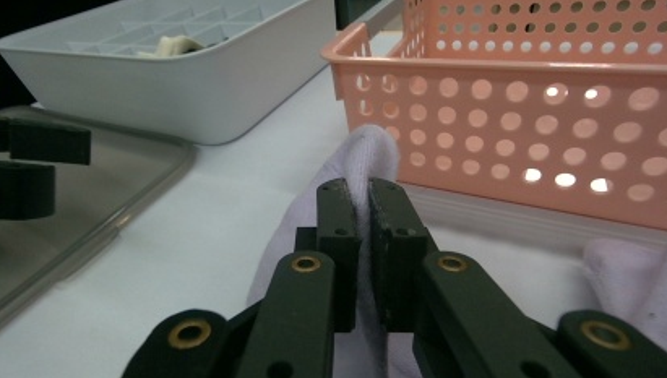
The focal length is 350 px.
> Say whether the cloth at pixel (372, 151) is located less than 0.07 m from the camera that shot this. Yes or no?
no
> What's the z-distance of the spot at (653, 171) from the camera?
approx. 16 cm
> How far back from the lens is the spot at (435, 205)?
approx. 21 cm
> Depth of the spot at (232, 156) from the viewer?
approx. 28 cm
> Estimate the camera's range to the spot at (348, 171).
approx. 11 cm
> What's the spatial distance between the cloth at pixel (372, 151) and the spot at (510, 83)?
approx. 9 cm
